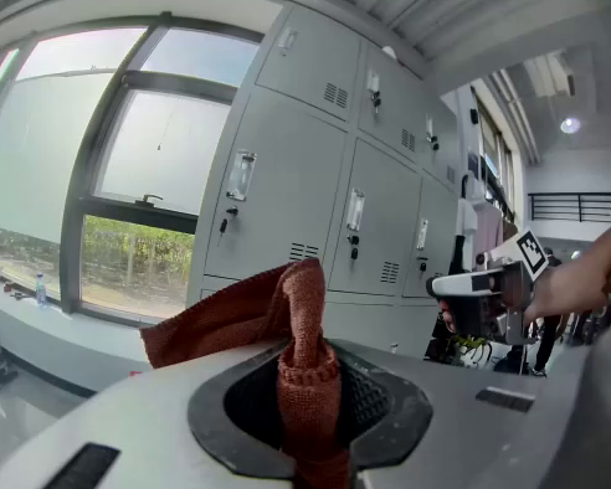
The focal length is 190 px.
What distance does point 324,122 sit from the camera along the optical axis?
16.82 inches

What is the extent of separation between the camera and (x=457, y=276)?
0.639 feet

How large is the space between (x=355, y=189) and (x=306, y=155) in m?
0.15

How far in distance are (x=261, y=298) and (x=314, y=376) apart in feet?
0.18

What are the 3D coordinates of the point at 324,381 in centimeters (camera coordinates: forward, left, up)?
(6.7, -0.8, -5.7)

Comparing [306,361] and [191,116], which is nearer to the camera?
[306,361]

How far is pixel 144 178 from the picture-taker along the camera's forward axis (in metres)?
0.79

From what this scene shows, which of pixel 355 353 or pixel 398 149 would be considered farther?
pixel 398 149

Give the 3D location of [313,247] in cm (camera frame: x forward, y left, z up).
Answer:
(43.7, -1.9, -0.7)

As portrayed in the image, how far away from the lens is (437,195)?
2.042 ft

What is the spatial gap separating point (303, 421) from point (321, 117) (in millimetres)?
538

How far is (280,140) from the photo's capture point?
1.271ft

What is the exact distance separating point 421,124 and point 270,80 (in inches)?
22.18

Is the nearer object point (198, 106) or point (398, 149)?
point (398, 149)

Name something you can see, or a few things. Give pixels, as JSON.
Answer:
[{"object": "cloth", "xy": [273, 308]}]

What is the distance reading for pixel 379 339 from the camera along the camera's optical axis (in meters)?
0.55

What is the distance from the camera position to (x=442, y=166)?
0.63 metres

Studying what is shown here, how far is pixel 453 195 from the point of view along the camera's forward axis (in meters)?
0.67
